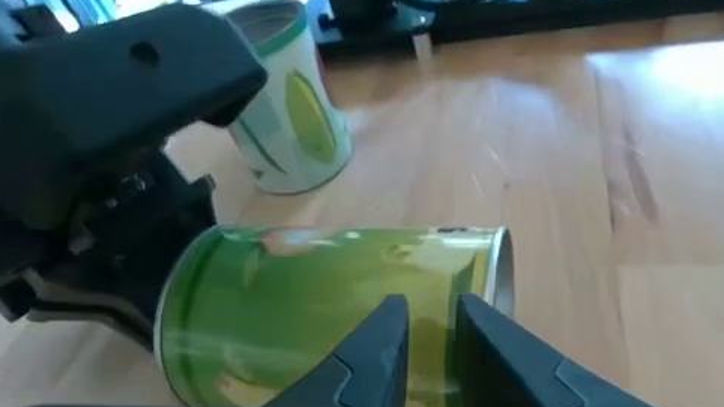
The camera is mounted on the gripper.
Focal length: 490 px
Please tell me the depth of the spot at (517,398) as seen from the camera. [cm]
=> 6.6
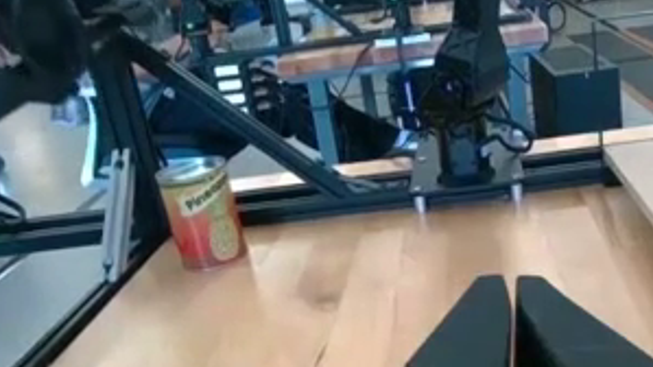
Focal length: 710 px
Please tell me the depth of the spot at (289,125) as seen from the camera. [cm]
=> 220.1
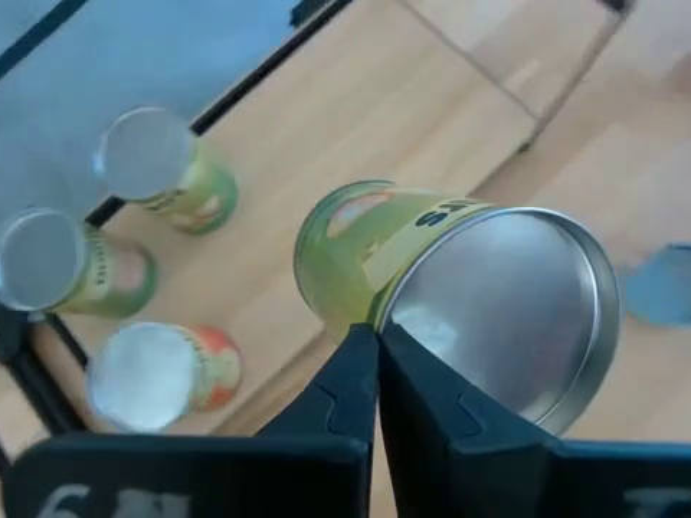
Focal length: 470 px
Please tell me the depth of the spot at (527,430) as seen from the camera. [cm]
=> 6.1
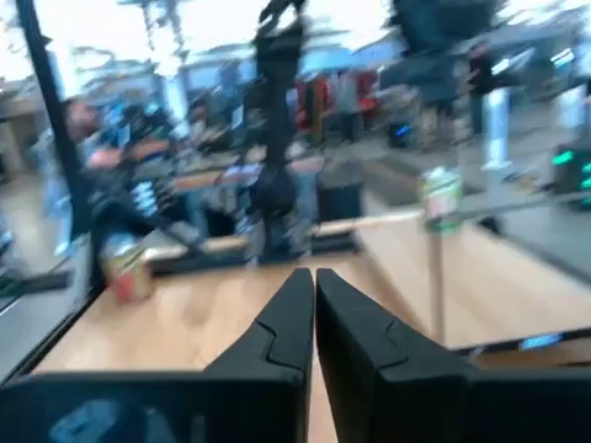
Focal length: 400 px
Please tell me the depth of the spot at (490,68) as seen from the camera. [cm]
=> 444.7
